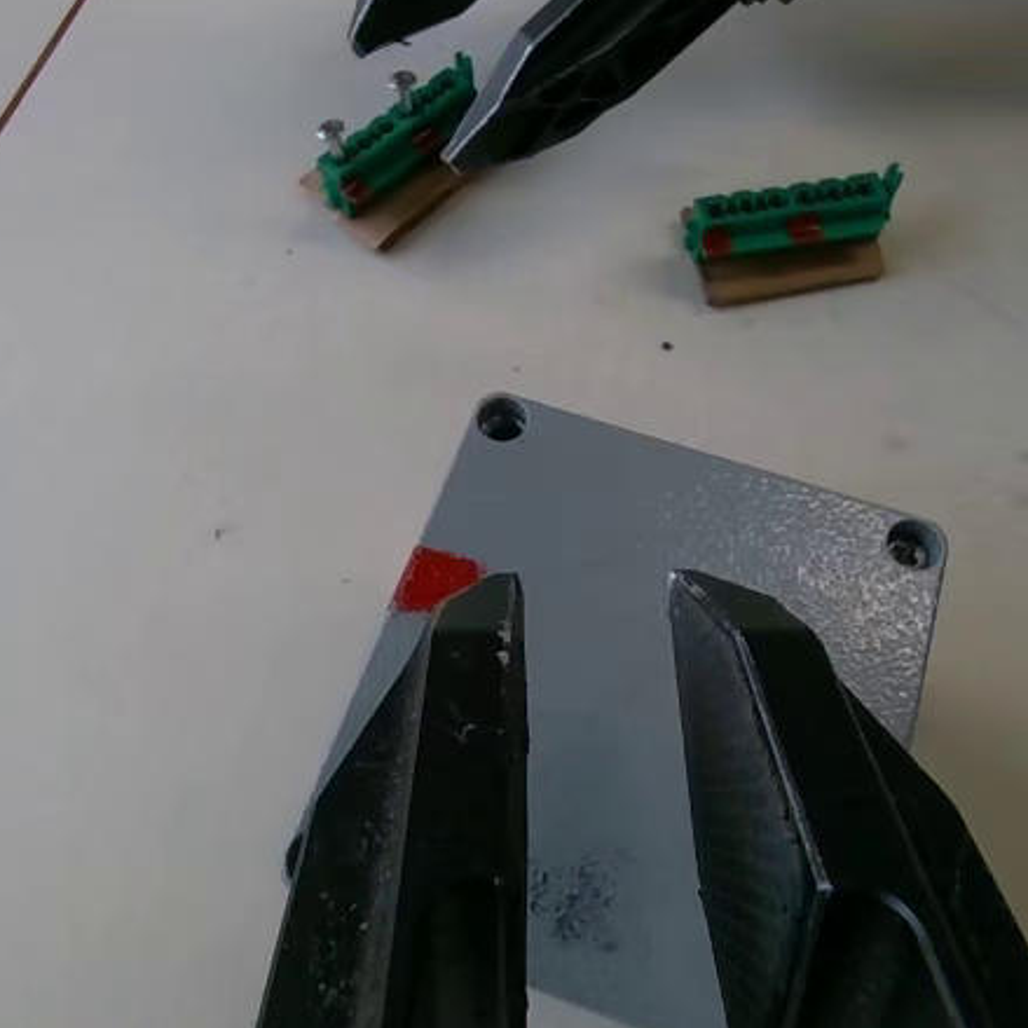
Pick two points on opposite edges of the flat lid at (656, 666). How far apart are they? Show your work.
Actual size ≈ 7.6 cm
Edges: (557, 995), (720, 457)
Apparent size = √((720 - 557)² + (995 - 457)²) = 562 px
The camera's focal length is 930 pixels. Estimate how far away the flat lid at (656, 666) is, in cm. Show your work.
Distance = focal length · actual size / apparent size = 930 · 7.6 / 562 = 12.6 cm
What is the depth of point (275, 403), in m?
0.21
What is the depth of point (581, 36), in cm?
19.0
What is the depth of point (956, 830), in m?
0.06
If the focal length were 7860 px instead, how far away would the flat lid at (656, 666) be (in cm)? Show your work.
Distance = focal length · actual size / apparent size = 7860 · 7.6 / 562 = 106.3 cm
